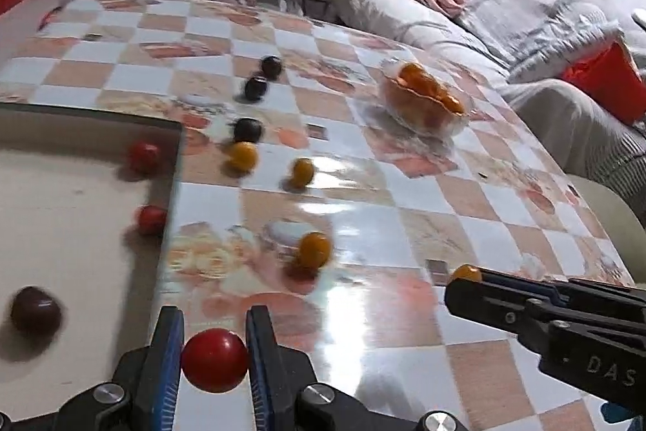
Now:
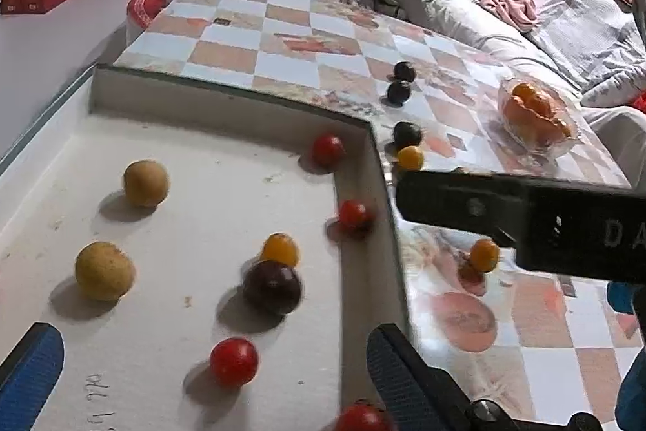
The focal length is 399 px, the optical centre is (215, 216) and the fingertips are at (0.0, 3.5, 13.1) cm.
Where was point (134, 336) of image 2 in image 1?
out of view
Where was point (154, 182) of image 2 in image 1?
out of view
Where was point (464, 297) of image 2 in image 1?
[282, 297]
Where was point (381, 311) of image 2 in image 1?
[150, 321]
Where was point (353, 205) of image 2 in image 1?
[146, 211]
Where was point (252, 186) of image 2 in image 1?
[62, 200]
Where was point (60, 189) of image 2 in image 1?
out of view
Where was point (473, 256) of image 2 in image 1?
[301, 252]
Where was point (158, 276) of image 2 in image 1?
out of view
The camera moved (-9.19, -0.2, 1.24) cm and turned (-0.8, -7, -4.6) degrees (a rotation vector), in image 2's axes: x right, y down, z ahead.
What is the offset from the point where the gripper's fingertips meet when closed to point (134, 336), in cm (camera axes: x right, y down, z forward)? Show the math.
Same point in image 1: out of view, so can't triangulate
Depth by eye ≈ 16.6 cm
Right of the camera ≈ -3.5 cm
Down from the camera ≈ 5.2 cm
Offset = (right, down, depth) - fingertips = (-3.5, 5.2, 16.6) - (0.0, 3.5, 13.1) = (-3.5, 1.7, 3.5) cm
Is that point where the fingertips would close? no
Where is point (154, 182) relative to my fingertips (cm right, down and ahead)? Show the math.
Same point in image 1: out of view, so can't triangulate
Depth by eye ≈ 20.7 cm
Right of the camera = (x - centre x) · depth / focal length = (154 - 215) · 20.7 / 399 = -3.2 cm
Down from the camera = (y - centre y) · depth / focal length = (182 - 216) · 20.7 / 399 = -1.8 cm
Offset = (right, down, depth) - fingertips = (-3.2, -1.8, 20.7) - (0.0, 3.5, 13.1) = (-3.2, -5.3, 7.6) cm
Is that point where the fingertips would close? no
